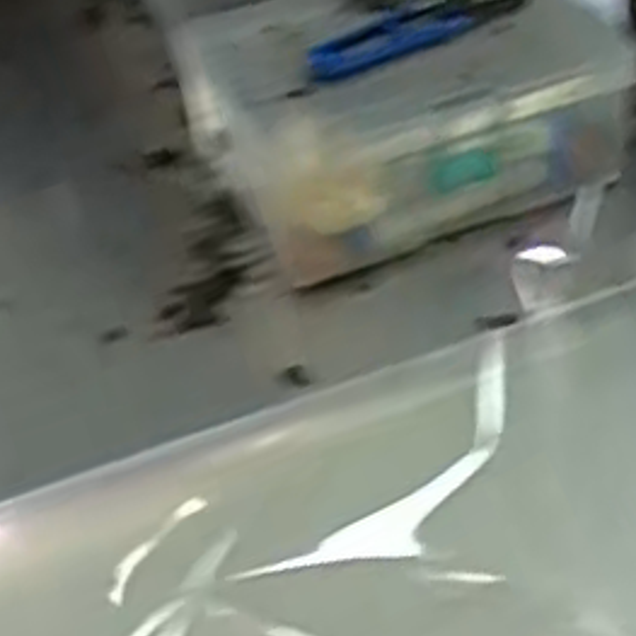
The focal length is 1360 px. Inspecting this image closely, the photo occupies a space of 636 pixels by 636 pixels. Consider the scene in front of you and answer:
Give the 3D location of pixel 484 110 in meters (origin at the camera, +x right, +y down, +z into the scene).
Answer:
(0.070, -0.087, 0.565)

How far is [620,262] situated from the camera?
0.576 metres

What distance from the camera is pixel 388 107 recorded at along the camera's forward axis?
55.7 centimetres

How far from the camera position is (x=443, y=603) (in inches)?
16.96

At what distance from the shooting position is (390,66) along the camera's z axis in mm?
575

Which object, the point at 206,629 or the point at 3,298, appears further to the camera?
the point at 3,298

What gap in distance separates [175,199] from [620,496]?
0.283m

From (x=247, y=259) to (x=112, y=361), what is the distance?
2.99 inches

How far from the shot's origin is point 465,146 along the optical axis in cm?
57.0

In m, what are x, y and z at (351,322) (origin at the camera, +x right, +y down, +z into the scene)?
(0.014, 0.002, 0.574)

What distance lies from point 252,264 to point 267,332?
0.042 metres

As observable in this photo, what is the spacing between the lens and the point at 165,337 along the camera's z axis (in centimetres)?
57.5

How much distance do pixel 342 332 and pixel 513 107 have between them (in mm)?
119

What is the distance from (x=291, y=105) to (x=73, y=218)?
0.132 metres

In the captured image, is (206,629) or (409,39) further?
(409,39)

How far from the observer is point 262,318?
58.0 cm

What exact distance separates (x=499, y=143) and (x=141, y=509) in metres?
0.211

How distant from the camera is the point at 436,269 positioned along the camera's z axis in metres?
0.594

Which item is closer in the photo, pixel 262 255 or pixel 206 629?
pixel 206 629

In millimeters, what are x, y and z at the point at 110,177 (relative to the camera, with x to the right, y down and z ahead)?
(-99, -67, 659)

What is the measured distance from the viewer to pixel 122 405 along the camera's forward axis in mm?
549
